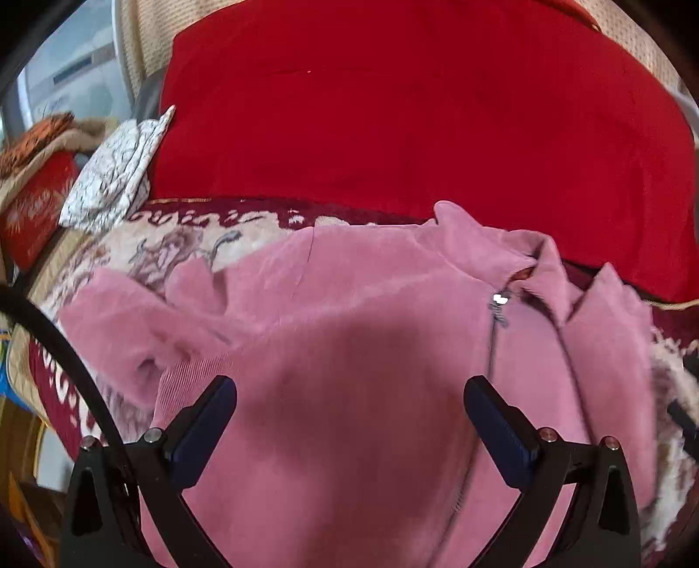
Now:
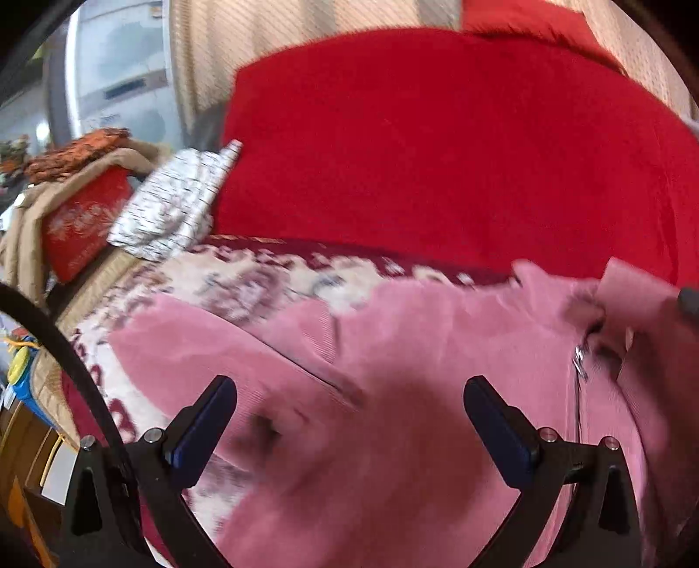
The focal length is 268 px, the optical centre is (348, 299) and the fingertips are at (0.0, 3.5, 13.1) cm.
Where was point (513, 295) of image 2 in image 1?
[425, 235]
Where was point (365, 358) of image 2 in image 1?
[247, 307]
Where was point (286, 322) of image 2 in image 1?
[172, 280]
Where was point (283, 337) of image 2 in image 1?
[173, 295]
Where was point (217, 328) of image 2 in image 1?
[132, 293]
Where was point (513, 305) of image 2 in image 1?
[425, 245]
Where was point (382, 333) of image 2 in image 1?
[265, 283]
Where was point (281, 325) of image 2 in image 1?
[170, 284]
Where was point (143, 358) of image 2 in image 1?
[82, 329]
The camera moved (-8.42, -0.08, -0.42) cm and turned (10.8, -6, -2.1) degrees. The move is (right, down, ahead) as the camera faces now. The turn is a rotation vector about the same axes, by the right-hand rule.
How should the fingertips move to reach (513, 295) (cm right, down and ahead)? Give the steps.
Same point in image 1: (425, 235)
Lens distortion: too large to triangulate
Estimated depth ≈ 24.4 cm
Right of the camera ≈ 17.3 cm
Down from the camera ≈ -0.4 cm
From the fingertips = (right, down, depth) - fingertips = (17.3, -0.4, 24.4) - (0.0, 3.5, 13.1) = (17.3, -3.9, 11.3) cm
Between the fingers? no
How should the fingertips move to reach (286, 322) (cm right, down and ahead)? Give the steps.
Same point in image 1: (172, 280)
Lens distortion: too large to triangulate
Estimated depth ≈ 20.9 cm
Right of the camera = (x - centre x) · depth / focal length = (286 - 348) · 20.9 / 268 = -4.8 cm
Down from the camera = (y - centre y) · depth / focal length = (322 - 299) · 20.9 / 268 = 1.8 cm
From the fingertips = (right, down, depth) - fingertips = (-4.8, 1.8, 20.9) - (0.0, 3.5, 13.1) = (-4.8, -1.7, 7.8) cm
Between the fingers? no
